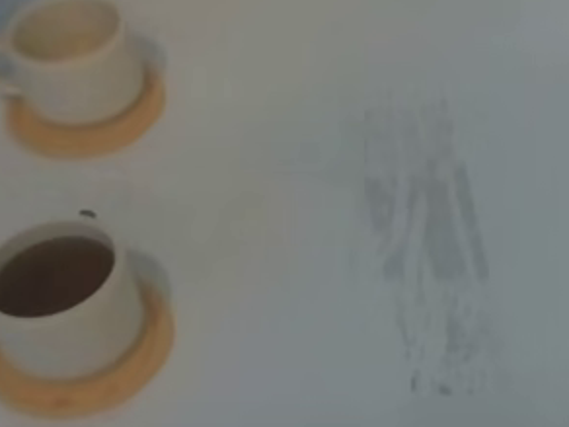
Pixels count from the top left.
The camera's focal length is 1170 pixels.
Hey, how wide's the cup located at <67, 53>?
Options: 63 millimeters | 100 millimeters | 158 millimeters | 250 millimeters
63 millimeters
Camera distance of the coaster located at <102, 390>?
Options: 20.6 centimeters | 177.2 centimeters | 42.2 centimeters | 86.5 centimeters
42.2 centimeters
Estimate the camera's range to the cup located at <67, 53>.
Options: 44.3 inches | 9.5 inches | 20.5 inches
20.5 inches
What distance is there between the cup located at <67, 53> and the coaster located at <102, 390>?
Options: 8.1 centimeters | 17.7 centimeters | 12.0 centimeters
17.7 centimeters
